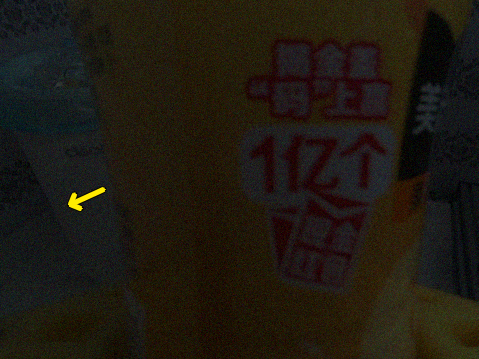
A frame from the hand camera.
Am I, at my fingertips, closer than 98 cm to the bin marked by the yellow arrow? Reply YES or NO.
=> YES
